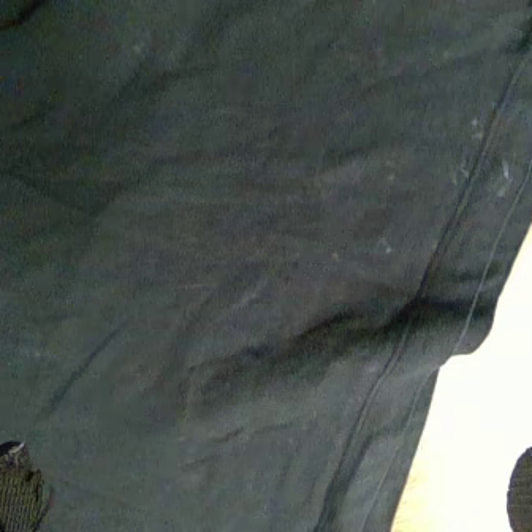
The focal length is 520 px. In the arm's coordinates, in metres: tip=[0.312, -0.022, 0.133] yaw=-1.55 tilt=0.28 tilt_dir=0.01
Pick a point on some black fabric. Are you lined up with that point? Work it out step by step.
Black fabric: pixel (152, 214)
Spot straight below the gripper: (273, 314)
Offset right in the image ~ -0.055 m
Offset up in the image ~ 0.045 m
Image right, in the arm's axes = (cos(yaw), sin(yaw)) = (cos(-1.55), sin(-1.55)) = (0.021, -1.000)
Image up, in the arm's axes = (-sin(yaw), cos(yaw)) = (1.000, 0.021)
Move = offset right * image right + offset up * image up = -0.055 * (0.021, -1.000) + 0.045 * (1.000, 0.021) = (0.044, 0.056) m
Goal = tip + move = (0.312, -0.022) + (0.044, 0.056) = (0.356, 0.034) m
Length of the move = sqrt(0.044**2 + 0.056**2) = 0.071 m
Lined up (within 0.02 m)? 0.071 >= 0.02, so no
